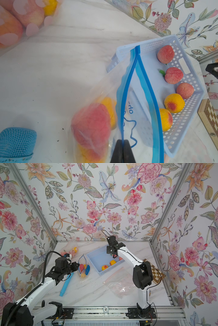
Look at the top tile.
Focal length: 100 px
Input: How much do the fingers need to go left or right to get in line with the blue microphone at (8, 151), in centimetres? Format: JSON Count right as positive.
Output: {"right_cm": -14.0}
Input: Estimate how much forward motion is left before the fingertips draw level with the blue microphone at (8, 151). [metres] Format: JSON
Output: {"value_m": 0.017}
